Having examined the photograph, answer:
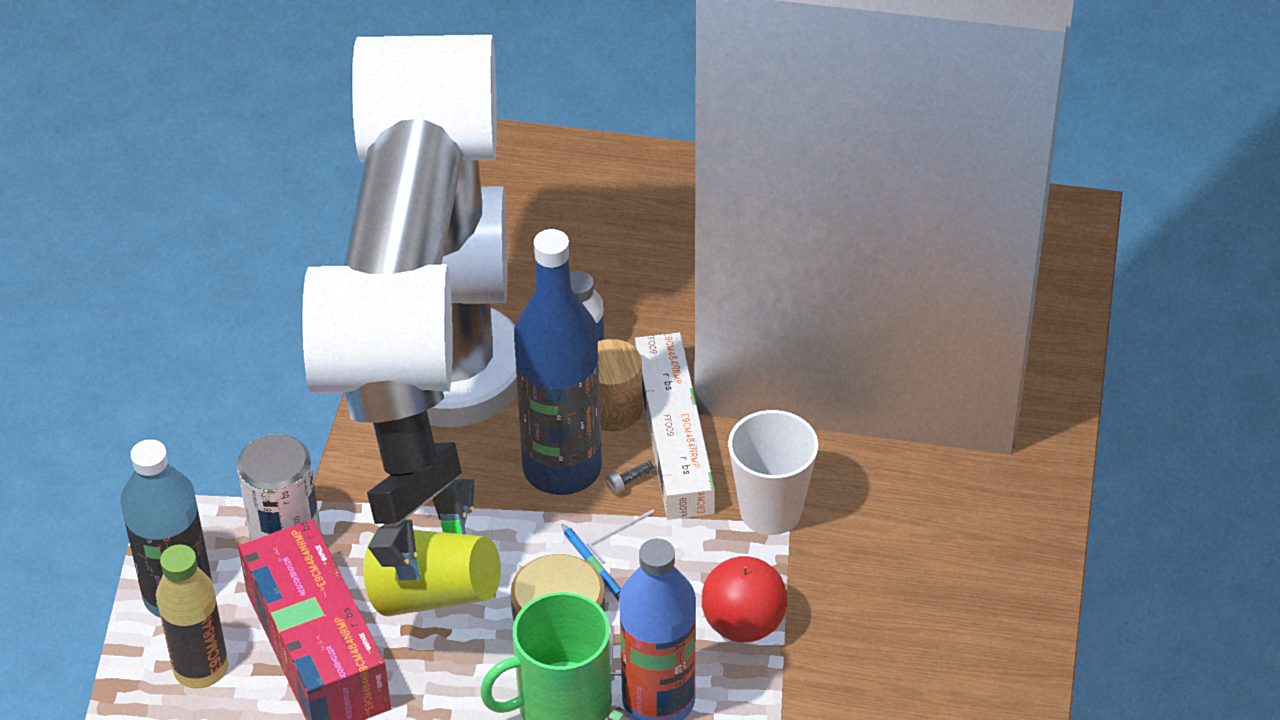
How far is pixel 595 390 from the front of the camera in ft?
8.61

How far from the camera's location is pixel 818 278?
2598 millimetres

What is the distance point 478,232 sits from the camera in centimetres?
261.9

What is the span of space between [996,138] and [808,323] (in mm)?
300

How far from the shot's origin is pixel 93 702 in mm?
2543

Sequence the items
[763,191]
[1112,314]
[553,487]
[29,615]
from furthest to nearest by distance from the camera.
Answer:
[1112,314], [29,615], [553,487], [763,191]

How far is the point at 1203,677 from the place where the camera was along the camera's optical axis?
345.9cm

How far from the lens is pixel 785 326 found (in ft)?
8.70

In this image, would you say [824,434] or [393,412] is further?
[824,434]

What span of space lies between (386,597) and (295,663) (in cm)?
9.7

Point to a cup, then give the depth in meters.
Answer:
(441, 572), 2.469 meters

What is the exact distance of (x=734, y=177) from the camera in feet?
8.28

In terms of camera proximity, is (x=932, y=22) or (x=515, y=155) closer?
(x=932, y=22)

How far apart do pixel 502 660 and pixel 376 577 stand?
13.4 cm

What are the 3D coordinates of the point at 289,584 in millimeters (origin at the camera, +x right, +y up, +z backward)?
(-311, -199, -2539)

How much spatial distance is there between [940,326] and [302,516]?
607 mm

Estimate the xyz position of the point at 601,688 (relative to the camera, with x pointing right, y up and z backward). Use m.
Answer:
(-0.033, -0.286, -2.485)

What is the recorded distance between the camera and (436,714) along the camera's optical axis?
2.53m

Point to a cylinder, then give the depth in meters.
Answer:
(619, 384), 2.704 meters
